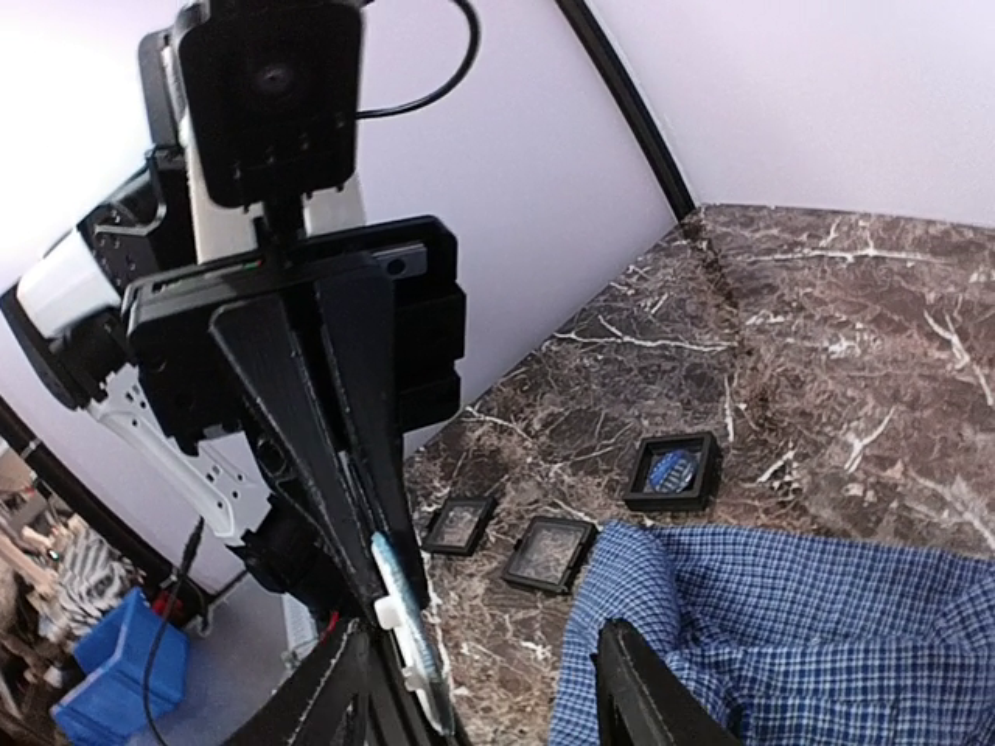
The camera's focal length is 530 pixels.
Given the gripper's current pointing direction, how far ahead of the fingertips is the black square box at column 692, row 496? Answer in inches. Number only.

9.5

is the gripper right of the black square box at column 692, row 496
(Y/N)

N

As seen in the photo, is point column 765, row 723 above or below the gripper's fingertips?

below

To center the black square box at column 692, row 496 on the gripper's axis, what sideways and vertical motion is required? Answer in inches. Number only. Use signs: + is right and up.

[+6.3, -6.4]

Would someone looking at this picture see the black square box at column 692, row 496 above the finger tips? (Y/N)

Y

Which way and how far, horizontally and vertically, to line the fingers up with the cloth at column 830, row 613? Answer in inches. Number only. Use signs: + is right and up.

[+8.5, -6.3]

